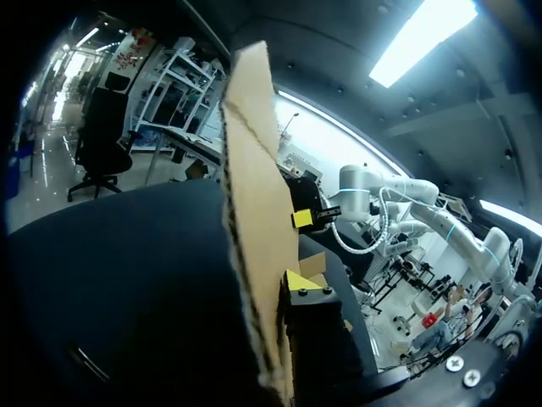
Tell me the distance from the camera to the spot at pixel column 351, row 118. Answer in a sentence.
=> Seen from the camera, the spot at pixel column 351, row 118 lies at a depth of 12.5 ft.
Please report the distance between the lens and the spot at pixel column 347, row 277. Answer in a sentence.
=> The distance from the camera to the spot at pixel column 347, row 277 is 1.9 ft.
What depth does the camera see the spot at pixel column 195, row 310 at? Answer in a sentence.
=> In camera coordinates, the spot at pixel column 195, row 310 has a depth of 0.7 ft.
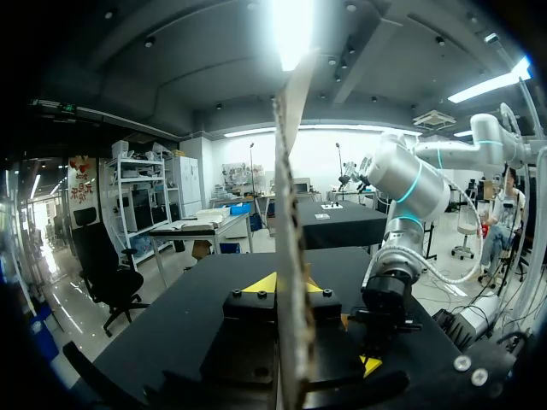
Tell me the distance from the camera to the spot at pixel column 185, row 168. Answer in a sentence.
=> Seen from the camera, the spot at pixel column 185, row 168 lies at a depth of 11.4 ft.
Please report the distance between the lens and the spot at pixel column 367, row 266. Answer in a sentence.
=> The distance from the camera to the spot at pixel column 367, row 266 is 1.8 ft.
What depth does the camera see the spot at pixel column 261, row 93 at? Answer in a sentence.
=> In camera coordinates, the spot at pixel column 261, row 93 has a depth of 12.1 ft.
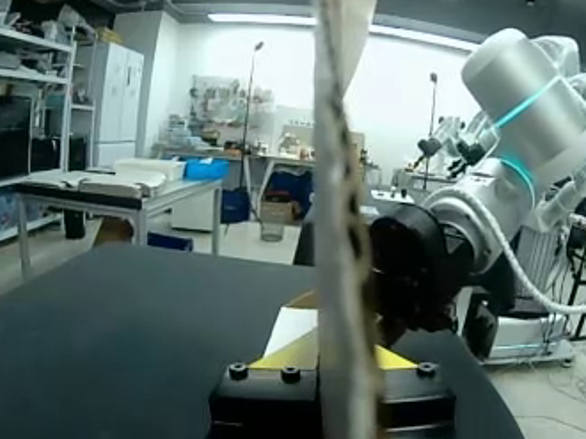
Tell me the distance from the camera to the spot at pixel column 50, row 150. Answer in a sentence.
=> Seen from the camera, the spot at pixel column 50, row 150 lies at a depth of 9.4 ft.
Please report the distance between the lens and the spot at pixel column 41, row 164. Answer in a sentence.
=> The distance from the camera to the spot at pixel column 41, row 164 is 9.1 ft.
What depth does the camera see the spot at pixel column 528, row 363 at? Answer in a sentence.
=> In camera coordinates, the spot at pixel column 528, row 363 has a depth of 5.1 ft.
